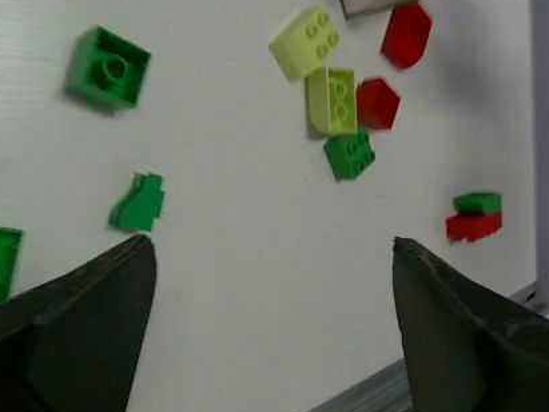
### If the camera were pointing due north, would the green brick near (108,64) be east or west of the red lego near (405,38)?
west

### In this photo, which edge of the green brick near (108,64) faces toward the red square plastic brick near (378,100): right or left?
right

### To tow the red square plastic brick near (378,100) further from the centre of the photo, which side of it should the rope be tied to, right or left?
right

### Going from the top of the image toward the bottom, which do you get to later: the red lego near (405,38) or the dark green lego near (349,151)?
the dark green lego

